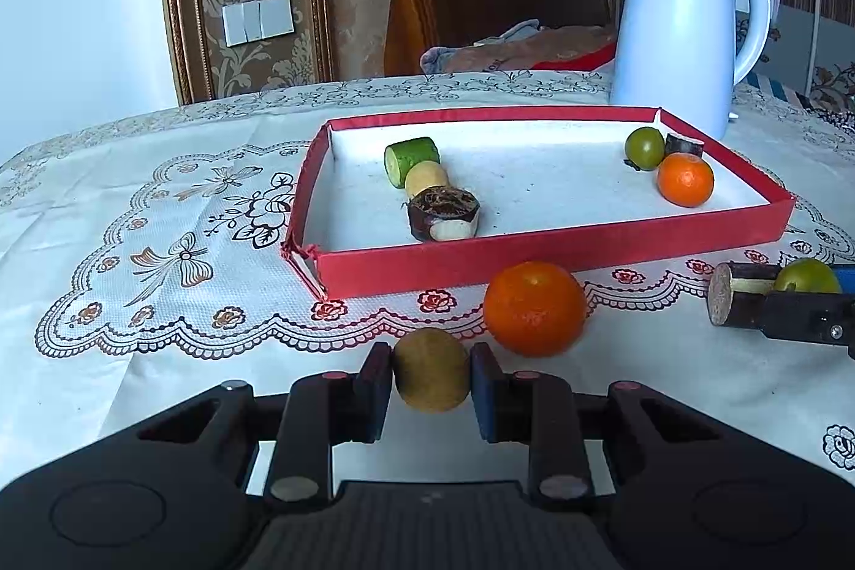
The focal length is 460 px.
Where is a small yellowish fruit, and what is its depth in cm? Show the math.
Pixel: (427, 178)
Edges: (404, 183), (445, 170)
Apparent span = √((445 − 404)² + (183 − 170)²) = 43 px
Real span ≈ 2.7 cm
Distance = focal length × real span / apparent span = 460 × 2.7 / 43 = 28.9 cm
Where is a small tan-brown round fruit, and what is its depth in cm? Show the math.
Pixel: (432, 369)
Edges: (430, 328), (432, 413)
Apparent span = √((432 − 430)² + (413 − 328)²) = 85 px
Real span ≈ 2.7 cm
Distance = focal length × real span / apparent span = 460 × 2.7 / 85 = 14.6 cm
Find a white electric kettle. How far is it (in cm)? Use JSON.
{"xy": [680, 32], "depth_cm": 38.7}
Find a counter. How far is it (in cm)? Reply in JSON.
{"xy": [129, 388], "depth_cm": 16.9}
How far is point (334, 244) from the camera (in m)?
0.264
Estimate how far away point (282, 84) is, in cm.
98.0
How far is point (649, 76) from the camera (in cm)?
42.5
